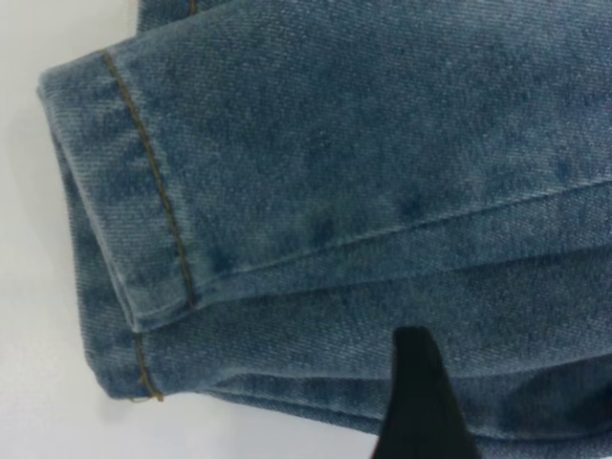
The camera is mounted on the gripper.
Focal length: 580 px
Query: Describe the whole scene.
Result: A blue denim garment lies on a plain white surface, with its hemmed ends toward the left. The hems have brownish-orange stitching. A blurry dark shape, which may be part of the gripper, sticks up at the bottom of the view.
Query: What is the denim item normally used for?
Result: Wearing as clothing
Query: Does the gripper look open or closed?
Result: Can't tell from this view
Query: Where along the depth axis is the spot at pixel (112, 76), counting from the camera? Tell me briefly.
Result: Somewhere near 5.6 in.
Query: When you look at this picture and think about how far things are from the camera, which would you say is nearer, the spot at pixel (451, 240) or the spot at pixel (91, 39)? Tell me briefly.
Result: The spot at pixel (451, 240) is closer.
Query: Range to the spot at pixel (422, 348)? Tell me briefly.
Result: It's about 4.5 in away.
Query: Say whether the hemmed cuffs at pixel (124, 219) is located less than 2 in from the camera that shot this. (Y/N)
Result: N
